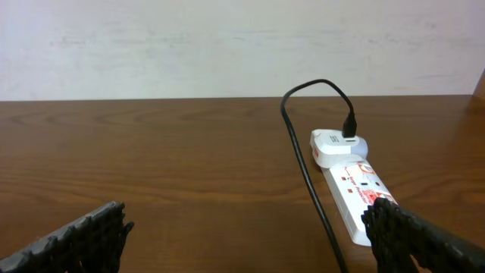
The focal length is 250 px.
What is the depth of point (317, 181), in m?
0.347
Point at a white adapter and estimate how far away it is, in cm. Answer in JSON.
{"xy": [356, 185], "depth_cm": 30.6}
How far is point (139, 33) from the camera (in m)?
0.535
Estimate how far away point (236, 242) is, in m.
0.272
